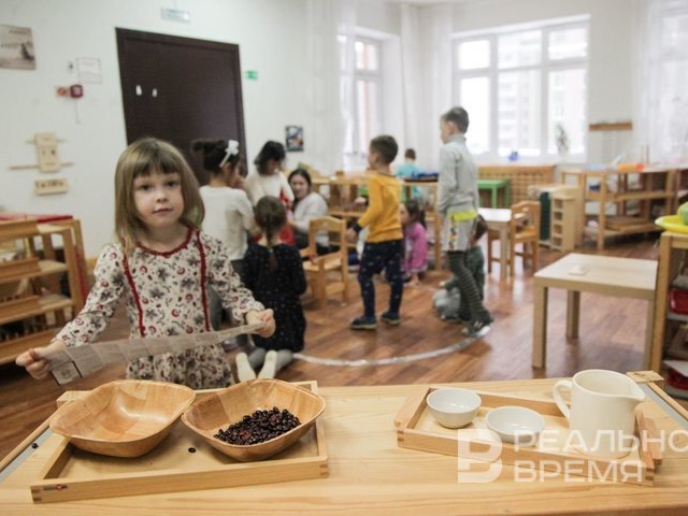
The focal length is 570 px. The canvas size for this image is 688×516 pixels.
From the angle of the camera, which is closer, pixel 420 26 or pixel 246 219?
pixel 246 219

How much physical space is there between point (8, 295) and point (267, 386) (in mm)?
2496

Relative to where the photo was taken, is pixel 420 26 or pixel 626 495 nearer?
pixel 626 495

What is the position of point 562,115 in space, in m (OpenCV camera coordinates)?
(2.93, -1.91, 7.59)

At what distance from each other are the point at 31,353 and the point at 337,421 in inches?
23.6

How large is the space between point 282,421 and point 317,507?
19 centimetres

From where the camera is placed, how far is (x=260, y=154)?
12.8 ft

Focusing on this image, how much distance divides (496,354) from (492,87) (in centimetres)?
602

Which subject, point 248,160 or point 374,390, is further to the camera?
point 248,160

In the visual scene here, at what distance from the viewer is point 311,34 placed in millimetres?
6310

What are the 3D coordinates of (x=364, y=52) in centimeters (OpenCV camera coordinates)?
(30, -288, 801)

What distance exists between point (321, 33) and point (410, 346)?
14.4 feet

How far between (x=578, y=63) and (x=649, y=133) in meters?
1.45

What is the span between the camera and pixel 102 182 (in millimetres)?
4678

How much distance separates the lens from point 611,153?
6894 millimetres

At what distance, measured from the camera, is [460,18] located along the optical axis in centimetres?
789

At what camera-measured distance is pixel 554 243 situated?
5742mm

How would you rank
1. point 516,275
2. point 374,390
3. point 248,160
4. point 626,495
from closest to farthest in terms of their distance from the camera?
point 626,495, point 374,390, point 516,275, point 248,160

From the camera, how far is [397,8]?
307 inches

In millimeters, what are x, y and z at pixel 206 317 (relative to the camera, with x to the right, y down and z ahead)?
(-387, 169, 1630)

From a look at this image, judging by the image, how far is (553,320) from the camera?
3506 millimetres

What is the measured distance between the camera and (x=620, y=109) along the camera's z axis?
6.78 m

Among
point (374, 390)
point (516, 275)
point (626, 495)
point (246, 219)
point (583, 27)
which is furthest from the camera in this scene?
point (583, 27)
